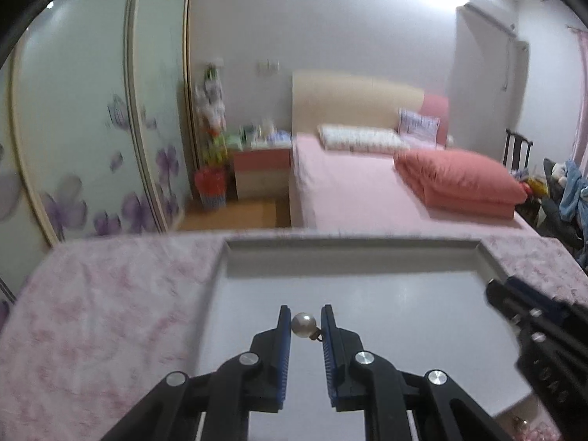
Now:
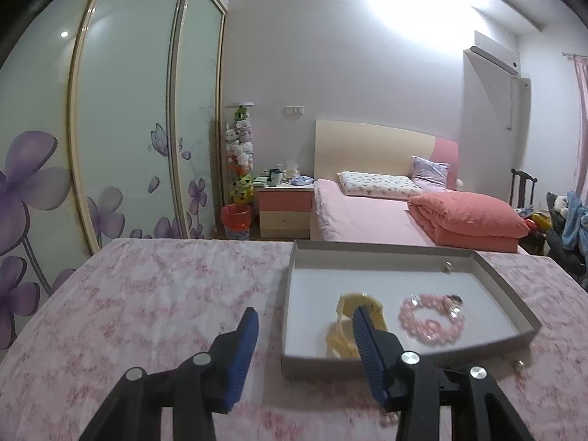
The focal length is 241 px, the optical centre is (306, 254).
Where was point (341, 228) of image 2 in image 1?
[320, 190]
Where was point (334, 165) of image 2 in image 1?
[314, 119]
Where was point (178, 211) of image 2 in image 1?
[147, 185]
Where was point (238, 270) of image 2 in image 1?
[160, 283]
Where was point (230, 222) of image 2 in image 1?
[204, 187]
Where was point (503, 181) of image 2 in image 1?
[497, 140]
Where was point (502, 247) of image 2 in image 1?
[498, 212]
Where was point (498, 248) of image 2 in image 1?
[494, 214]
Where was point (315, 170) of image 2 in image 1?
[293, 125]
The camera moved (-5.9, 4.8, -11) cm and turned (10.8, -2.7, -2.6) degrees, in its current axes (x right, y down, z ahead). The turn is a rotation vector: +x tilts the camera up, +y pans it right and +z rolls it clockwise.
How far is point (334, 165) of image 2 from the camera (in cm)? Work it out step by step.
Same point in image 1: (314, 119)
Lens distortion: too large to triangulate
Depth by eye ≈ 205.1 cm
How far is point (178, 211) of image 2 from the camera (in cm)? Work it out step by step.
Same point in image 1: (147, 185)
Lens distortion: too large to triangulate
Depth by eye ≈ 139.4 cm
